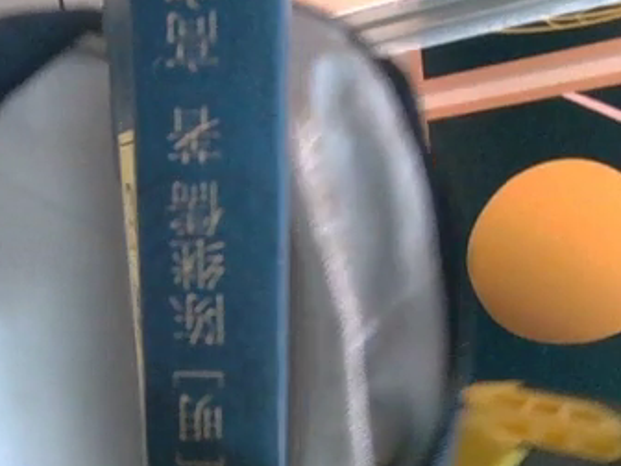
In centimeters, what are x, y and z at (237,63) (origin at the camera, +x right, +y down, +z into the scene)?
(-0.5, -1.1, 5.0)

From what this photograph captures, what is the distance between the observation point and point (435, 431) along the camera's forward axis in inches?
7.49

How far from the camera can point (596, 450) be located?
0.750 feet

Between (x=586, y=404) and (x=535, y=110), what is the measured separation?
0.554 metres

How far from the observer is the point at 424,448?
189 millimetres

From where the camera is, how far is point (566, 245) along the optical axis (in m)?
0.744

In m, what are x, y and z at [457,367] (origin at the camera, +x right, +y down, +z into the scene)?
(0.038, 0.035, 0.195)

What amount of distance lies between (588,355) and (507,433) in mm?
536

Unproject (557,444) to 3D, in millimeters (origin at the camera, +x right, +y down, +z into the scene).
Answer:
(74, 65, 228)

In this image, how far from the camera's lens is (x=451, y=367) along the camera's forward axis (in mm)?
195

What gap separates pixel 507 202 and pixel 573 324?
5.29 inches

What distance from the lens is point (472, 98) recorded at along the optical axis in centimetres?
78.8

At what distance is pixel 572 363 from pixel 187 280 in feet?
2.408

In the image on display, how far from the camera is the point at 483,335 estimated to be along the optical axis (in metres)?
0.753

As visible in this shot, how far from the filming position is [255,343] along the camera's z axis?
5.1 centimetres

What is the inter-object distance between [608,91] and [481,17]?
141mm

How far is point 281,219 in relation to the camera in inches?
2.01
